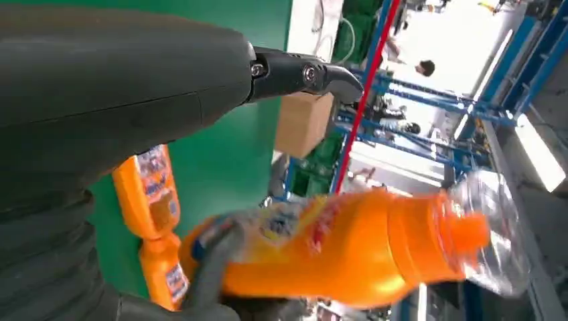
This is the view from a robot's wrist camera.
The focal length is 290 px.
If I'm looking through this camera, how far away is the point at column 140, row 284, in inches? 21.1
